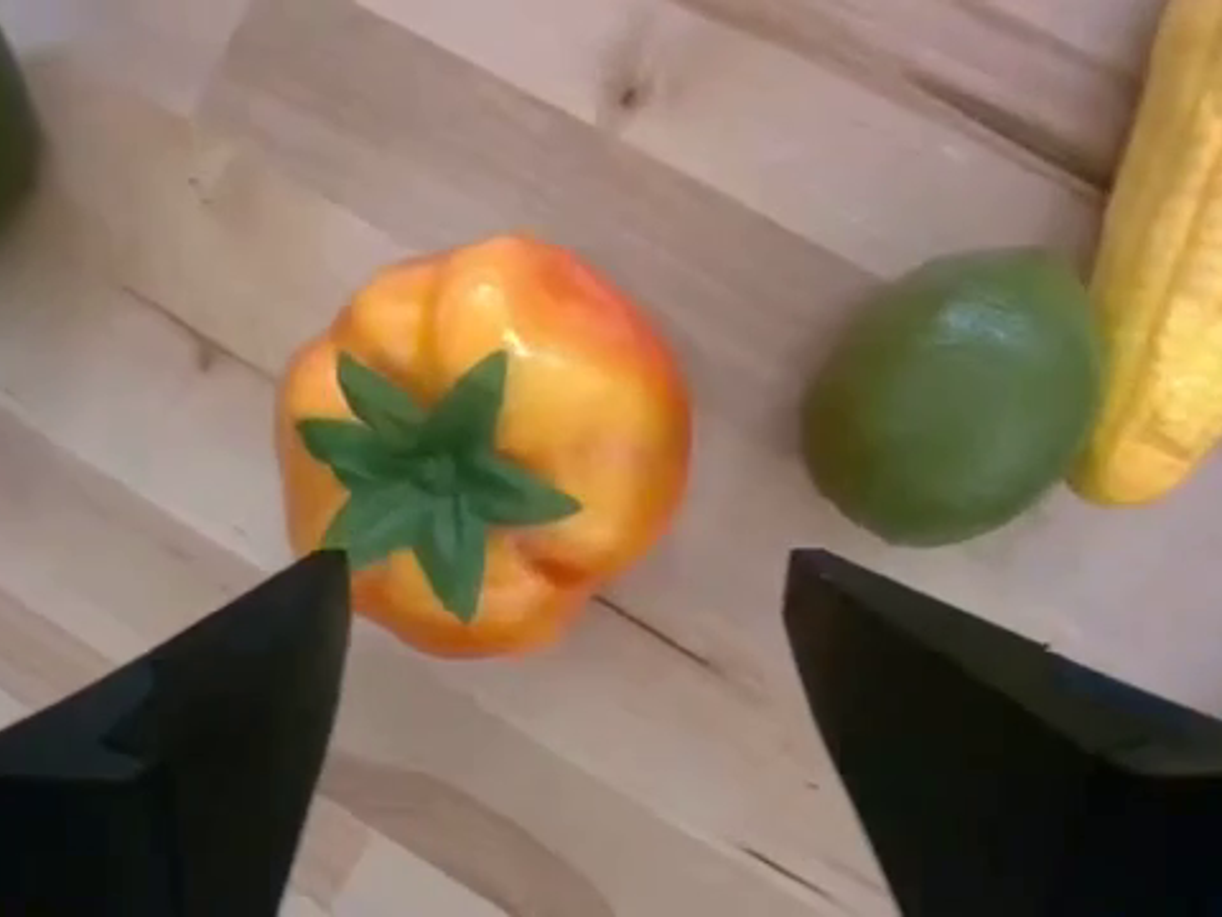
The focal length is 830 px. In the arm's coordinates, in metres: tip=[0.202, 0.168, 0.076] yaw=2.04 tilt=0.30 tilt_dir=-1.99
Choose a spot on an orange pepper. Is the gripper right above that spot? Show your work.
Orange pepper: pixel (495, 495)
Going straight down, the gripper lands at: (609, 539)
Error right in the picture ~ -0.018 m
Error up in the picture ~ 0.008 m
Picture right, in the arm's axes = (cos(yaw), sin(yaw)) = (cos(2.04), sin(2.04)) = (-0.452, 0.892)
Picture up, in the arm's axes = (-sin(yaw), cos(yaw)) = (-0.892, -0.452)
Move = error right * picture right + error up * picture up = -0.018 * (-0.452, 0.892) + 0.008 * (-0.892, -0.452) = (0.001, -0.020) m
Goal = tip + move = (0.202, 0.168) + (0.001, -0.020) = (0.203, 0.148) m
Distance to move = sqrt(0.001**2 + (-0.020)**2) = 0.02002 m
Lined up (within 0.02 m)? 0.02002 >= 0.02, so no
